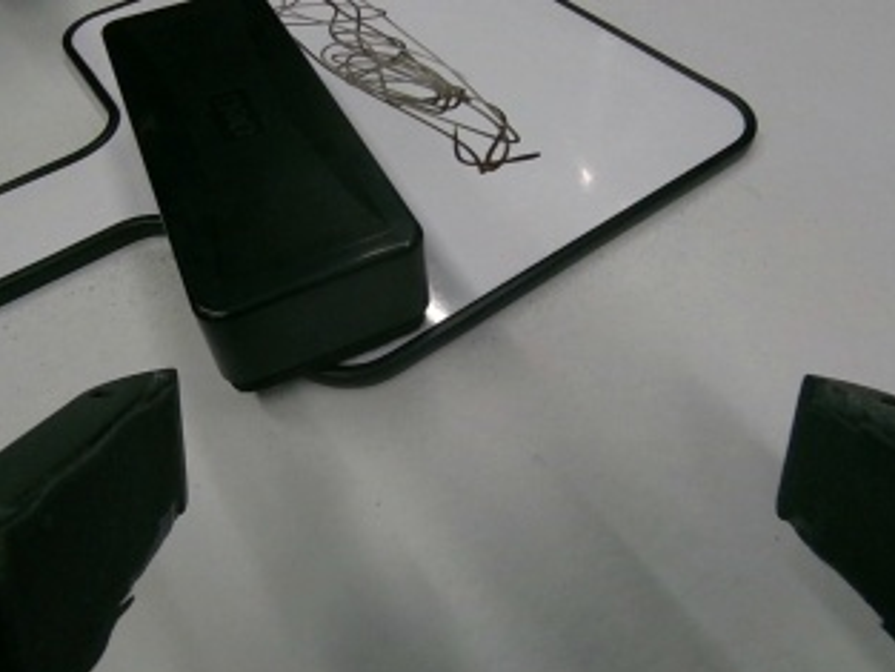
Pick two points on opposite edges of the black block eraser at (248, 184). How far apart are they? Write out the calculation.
Real size ≈ 4.7 cm
Endpoints: (162, 213), (363, 146)
Size in pixels = √((363 - 162)² + (213 - 146)²) = 212 px
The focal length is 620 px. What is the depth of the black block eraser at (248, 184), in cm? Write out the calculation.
Depth = focal length × real size / size in pixels = 620 × 4.7 / 212 = 13.7 cm
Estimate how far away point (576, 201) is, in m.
0.17
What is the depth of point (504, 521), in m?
0.12
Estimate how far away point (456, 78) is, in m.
0.21
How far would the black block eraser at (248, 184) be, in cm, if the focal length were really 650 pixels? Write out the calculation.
Depth = focal length × real size / size in pixels = 650 × 4.7 / 212 = 14.4 cm
